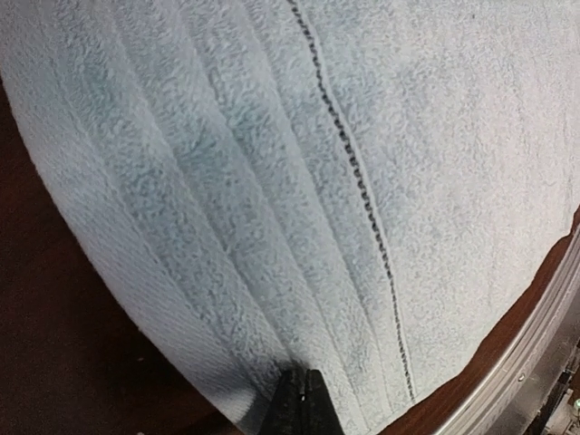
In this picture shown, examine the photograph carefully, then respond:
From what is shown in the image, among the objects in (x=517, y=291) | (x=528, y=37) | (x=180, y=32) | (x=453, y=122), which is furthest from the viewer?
(x=517, y=291)

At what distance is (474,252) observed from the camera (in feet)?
0.409

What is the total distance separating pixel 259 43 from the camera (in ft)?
0.215

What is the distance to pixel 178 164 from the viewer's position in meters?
0.065

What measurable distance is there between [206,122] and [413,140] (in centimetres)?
6.6

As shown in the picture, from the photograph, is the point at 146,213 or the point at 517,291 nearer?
the point at 146,213

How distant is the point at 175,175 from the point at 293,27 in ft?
0.157

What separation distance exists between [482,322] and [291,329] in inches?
4.98

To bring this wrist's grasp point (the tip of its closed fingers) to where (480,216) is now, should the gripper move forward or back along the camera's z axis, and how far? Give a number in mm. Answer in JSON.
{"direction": "forward", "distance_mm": 29}

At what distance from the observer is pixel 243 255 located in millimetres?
76

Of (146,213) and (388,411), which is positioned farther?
(388,411)

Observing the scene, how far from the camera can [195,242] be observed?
0.070 metres

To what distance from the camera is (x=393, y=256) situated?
0.100m

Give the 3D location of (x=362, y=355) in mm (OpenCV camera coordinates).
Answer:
(24, 47, 104)

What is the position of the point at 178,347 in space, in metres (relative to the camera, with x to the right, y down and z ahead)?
(-0.032, 0.032, 0.073)

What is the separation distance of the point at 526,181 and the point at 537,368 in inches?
12.00

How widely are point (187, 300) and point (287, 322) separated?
0.030m

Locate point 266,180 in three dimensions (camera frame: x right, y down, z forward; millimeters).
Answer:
(-8, -11, 75)

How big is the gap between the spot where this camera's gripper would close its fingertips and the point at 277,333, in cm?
2.4

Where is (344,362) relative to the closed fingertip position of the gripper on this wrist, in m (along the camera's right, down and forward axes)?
(0.016, -0.004, 0.007)

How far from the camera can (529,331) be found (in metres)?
0.214

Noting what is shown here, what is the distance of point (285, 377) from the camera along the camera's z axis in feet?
0.278

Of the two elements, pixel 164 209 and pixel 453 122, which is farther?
pixel 453 122

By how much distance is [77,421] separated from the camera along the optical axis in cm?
6.4

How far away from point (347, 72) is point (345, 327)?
3.10 inches

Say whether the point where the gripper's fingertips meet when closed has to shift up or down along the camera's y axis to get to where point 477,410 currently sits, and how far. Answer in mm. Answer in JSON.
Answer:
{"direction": "down", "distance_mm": 105}

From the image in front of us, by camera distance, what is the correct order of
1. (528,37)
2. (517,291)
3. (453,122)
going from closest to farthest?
1. (453,122)
2. (528,37)
3. (517,291)
